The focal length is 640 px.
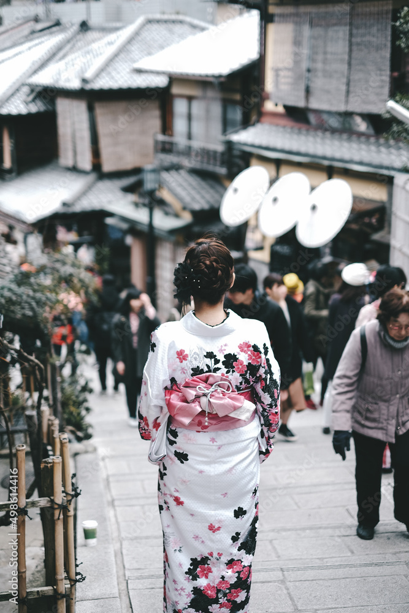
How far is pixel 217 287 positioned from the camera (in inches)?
122

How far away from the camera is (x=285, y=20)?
12266 millimetres

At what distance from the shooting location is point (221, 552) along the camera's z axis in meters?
3.19

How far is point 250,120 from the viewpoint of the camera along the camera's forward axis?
15148mm

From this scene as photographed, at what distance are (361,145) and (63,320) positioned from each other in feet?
19.6

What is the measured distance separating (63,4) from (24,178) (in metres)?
6.69

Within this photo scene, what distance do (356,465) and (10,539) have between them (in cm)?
248

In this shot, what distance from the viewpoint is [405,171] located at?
8023 millimetres

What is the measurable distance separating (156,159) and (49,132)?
5.24 m

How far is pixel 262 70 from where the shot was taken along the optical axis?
13.5 meters

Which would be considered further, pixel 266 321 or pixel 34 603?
pixel 266 321

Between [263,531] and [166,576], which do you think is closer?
[166,576]

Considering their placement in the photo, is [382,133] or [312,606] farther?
[382,133]

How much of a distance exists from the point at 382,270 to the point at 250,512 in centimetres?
318

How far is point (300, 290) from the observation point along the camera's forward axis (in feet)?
26.3

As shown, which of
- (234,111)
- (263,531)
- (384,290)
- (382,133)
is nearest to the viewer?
(263,531)

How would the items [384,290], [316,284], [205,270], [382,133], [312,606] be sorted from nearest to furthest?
[205,270] → [312,606] → [384,290] → [316,284] → [382,133]

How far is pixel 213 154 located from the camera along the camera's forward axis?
52.5 ft

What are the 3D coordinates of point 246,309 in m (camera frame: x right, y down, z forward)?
(0.37, 0.02, 5.70)

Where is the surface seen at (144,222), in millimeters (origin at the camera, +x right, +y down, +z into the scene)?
(-1621, -2258, 17188)

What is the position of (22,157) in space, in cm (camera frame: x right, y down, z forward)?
(-624, -513, 2189)

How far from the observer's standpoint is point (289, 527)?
4754 mm

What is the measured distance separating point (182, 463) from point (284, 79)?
10.7 metres
